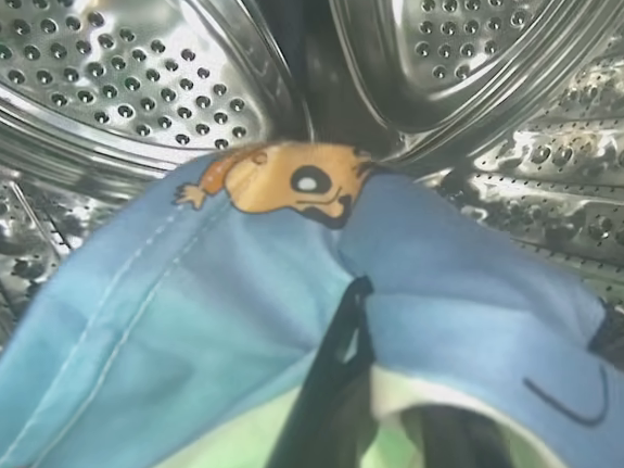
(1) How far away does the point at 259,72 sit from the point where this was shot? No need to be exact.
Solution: About 0.35 metres from the camera.
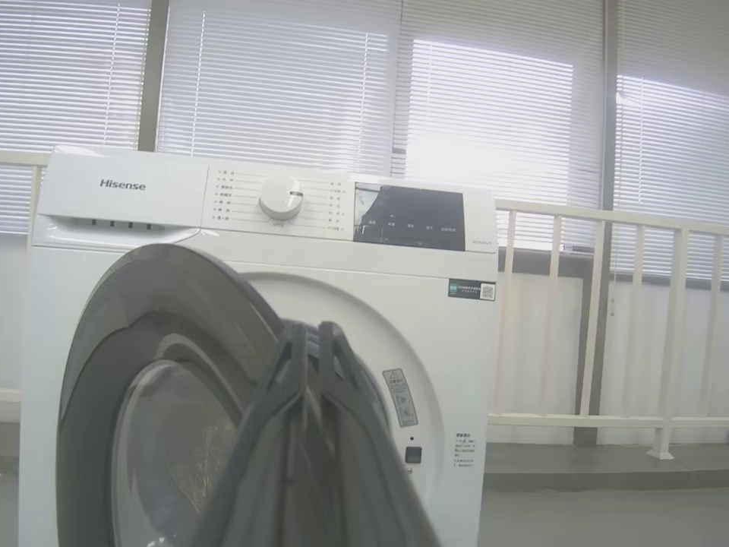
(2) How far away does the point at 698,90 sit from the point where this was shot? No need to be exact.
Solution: About 1.96 metres from the camera.
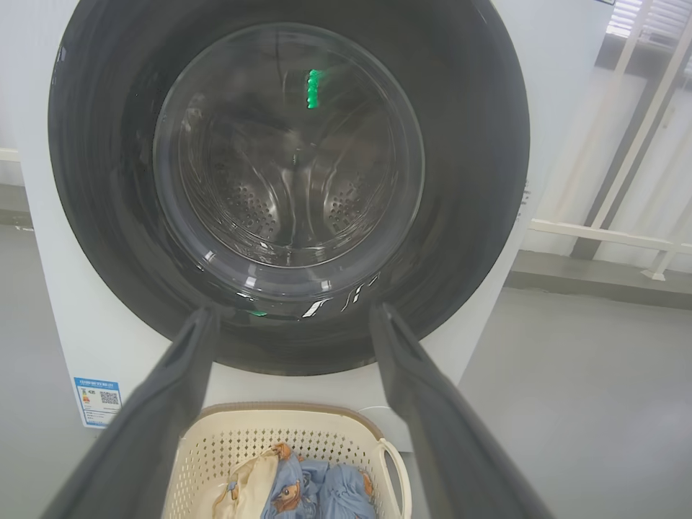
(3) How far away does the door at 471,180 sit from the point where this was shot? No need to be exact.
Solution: About 0.39 metres from the camera.
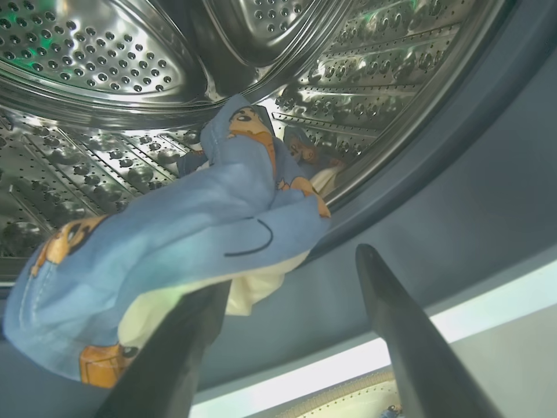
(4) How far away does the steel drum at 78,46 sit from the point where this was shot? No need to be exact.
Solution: About 0.32 metres from the camera.
